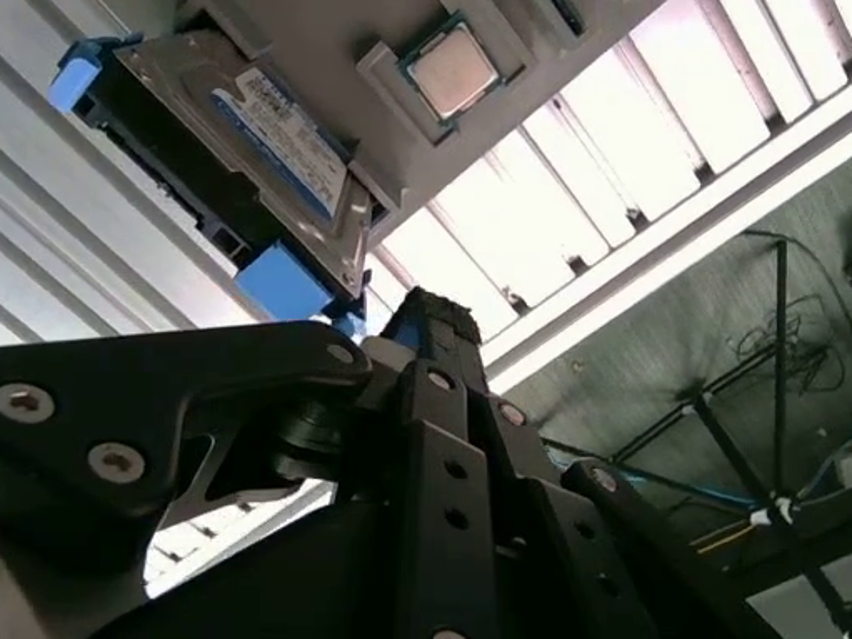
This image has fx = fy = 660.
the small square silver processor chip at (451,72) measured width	3.4 centimeters
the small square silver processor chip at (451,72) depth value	30.7 centimeters
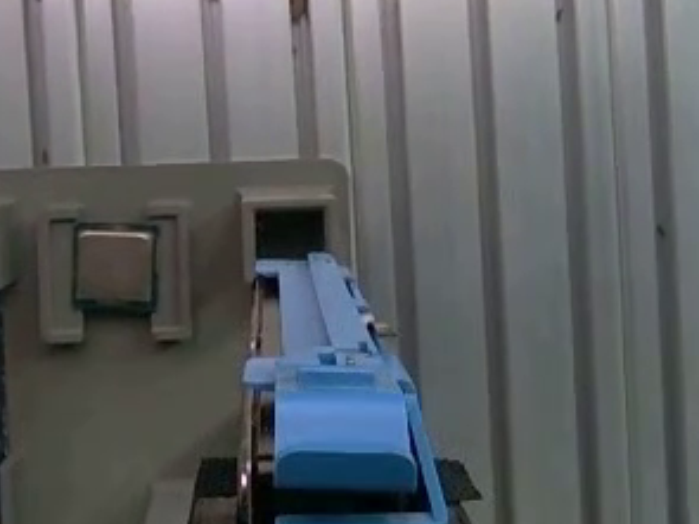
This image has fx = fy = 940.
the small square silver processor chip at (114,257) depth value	40.4 centimeters
